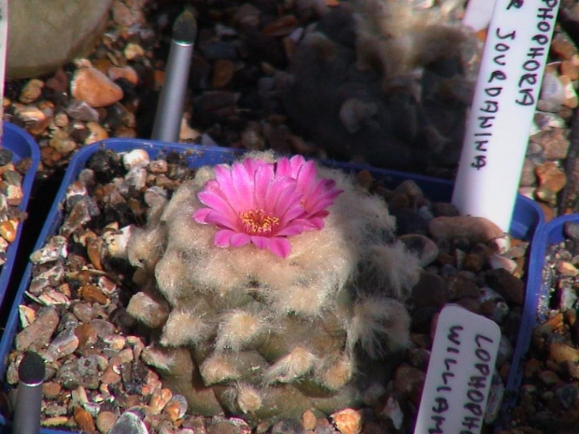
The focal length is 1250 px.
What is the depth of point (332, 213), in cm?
23.8
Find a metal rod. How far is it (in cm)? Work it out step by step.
Location: (176, 79)
Edges: (163, 141), (189, 10)
Apparent size = √((189 - 163)² + (141 - 10)²) = 134 px
Actual size ≈ 3.2 cm
Distance = focal length × actual size / apparent size = 1250 × 3.2 / 134 = 29.9 cm
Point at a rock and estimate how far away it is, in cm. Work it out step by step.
Location: (464, 229)
Edges: (429, 226), (503, 232)
Apparent size = √((503 - 429)² + (232 - 226)²) = 74 px
Actual size ≈ 1.6 cm
Distance = focal length × actual size / apparent size = 1250 × 1.6 / 74 = 27.0 cm
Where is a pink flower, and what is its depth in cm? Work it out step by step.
Location: (264, 203)
Edges: (193, 214), (339, 193)
Apparent size = √((339 - 193)² + (214 - 193)²) = 148 px
Actual size ≈ 2.7 cm
Distance = focal length × actual size / apparent size = 1250 × 2.7 / 148 = 22.8 cm
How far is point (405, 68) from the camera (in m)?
0.291
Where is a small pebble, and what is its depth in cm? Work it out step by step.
Location: (94, 88)
Edges: (73, 78), (120, 98)
Apparent size = √((120 - 73)² + (98 - 78)²) = 51 px
Actual size ≈ 1.3 cm
Distance = focal length × actual size / apparent size = 1250 × 1.3 / 51 = 31.9 cm
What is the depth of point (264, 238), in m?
0.224
